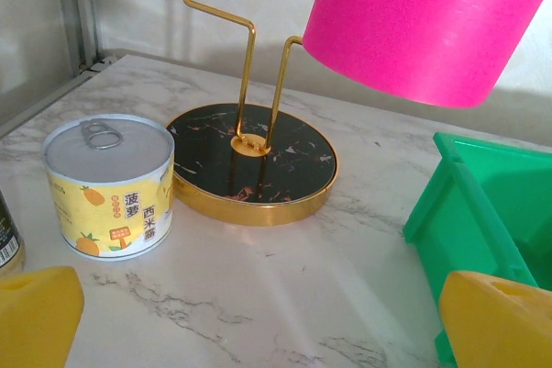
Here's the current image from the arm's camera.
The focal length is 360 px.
A card covers exactly one half of the image, right or left. Which half must it be if the pink hourglass is showing?
A: left B: right
Answer: A
To centre the pink hourglass in the next shot, should the wrist yaw right or left?
A: left B: right
Answer: B
